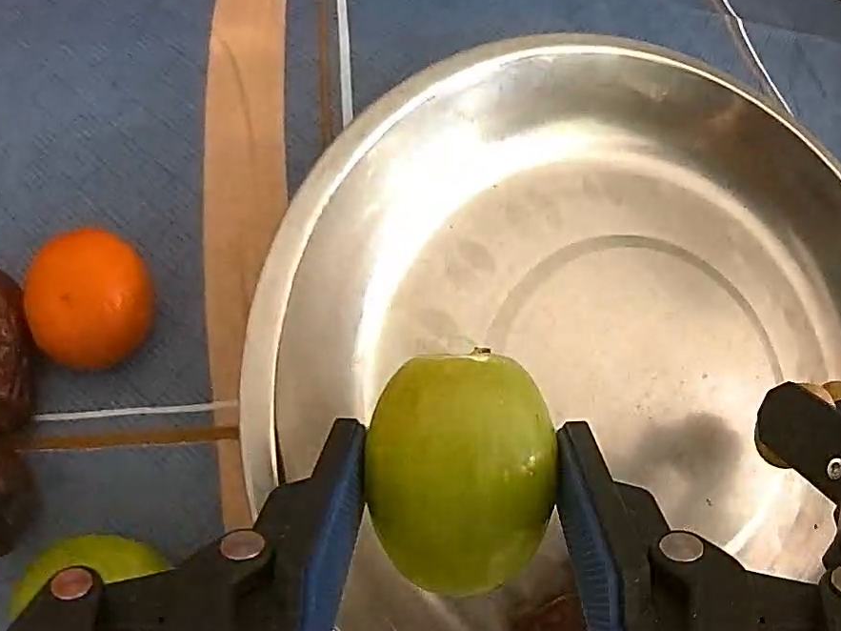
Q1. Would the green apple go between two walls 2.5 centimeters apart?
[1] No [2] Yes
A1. [1]

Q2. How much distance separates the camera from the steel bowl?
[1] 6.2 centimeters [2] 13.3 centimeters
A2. [2]

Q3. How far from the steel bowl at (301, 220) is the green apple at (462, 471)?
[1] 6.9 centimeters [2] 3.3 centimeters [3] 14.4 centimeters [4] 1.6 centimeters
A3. [1]

